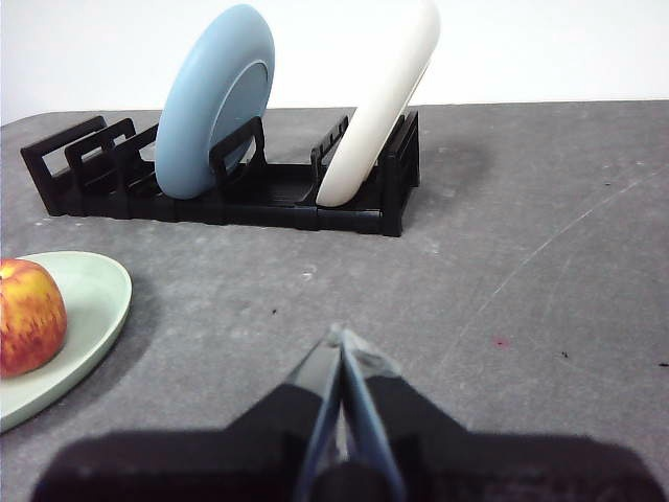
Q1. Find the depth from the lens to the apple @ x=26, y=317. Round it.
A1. 11 in.

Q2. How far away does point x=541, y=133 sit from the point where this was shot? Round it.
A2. 23 in.

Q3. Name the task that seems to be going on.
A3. tidying or racking dishes

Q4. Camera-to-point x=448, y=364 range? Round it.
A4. 11 in.

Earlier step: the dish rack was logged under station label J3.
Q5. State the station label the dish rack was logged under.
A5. J3

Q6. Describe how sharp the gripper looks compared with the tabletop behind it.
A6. gripper is blurrier

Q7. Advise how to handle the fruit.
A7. grip it gently to avoid bruising

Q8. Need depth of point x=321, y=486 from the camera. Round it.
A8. 4 in.

